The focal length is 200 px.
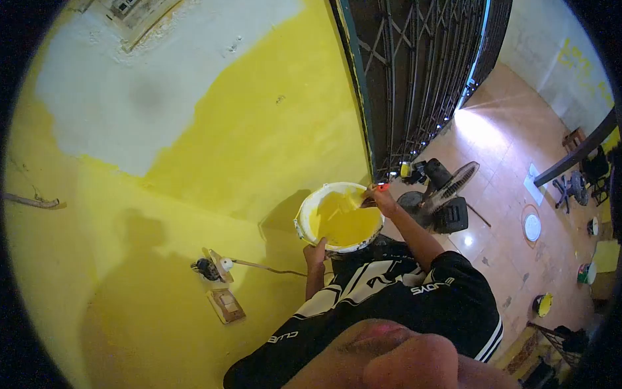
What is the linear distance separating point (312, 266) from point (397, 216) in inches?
11.05

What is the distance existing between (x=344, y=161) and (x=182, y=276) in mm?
851

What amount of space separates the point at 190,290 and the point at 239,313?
0.393 ft

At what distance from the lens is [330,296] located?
358 millimetres

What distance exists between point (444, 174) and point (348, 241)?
0.569 meters

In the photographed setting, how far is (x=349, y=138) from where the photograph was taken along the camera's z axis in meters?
0.842

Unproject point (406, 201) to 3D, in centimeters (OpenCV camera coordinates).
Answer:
(83.7, 6.4, 165.1)

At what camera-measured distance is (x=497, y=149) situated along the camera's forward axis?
149.5cm

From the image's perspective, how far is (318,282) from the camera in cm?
52.9

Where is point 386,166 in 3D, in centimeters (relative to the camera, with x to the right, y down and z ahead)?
(57.5, -21.2, 146.9)

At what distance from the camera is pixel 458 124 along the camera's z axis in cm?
175.3

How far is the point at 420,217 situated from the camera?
5.197ft

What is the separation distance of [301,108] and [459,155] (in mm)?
1923

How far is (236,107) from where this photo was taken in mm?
420

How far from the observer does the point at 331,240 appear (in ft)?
2.716

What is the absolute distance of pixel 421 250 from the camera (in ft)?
1.472

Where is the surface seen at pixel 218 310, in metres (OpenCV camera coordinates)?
(-0.187, 0.232, 0.329)
